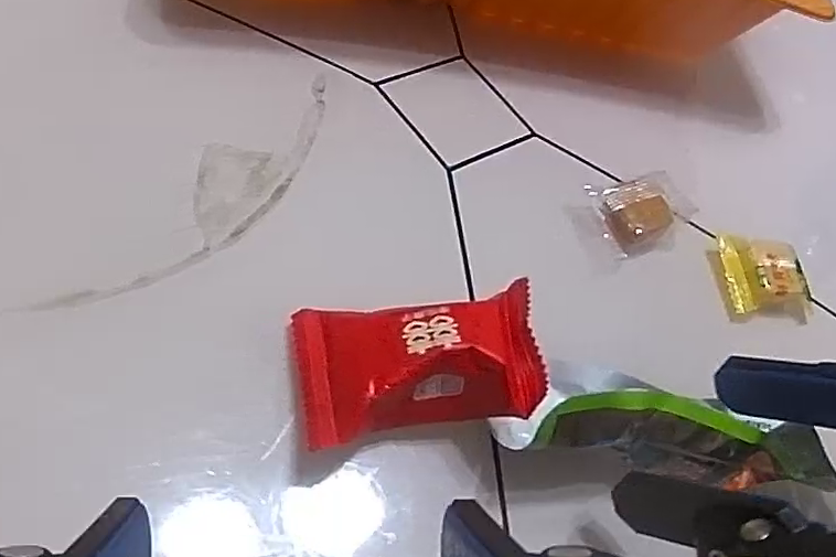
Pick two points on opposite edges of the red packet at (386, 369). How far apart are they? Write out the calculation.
Actual size ≈ 6.6 cm
Edges: (295, 383), (540, 348)
Apparent size = √((540 - 295)² + (383 - 348)²) = 247 px
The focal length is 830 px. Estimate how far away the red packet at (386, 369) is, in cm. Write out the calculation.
Distance from the camera = focal length × actual size / apparent size = 830 × 6.6 / 247 = 22.2 cm
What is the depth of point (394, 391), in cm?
20.8
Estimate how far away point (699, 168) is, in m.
0.310
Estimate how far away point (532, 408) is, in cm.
20.3
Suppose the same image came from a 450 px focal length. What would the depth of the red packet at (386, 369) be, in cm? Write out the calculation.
Distance from the camera = focal length × actual size / apparent size = 450 × 6.6 / 247 = 12.0 cm
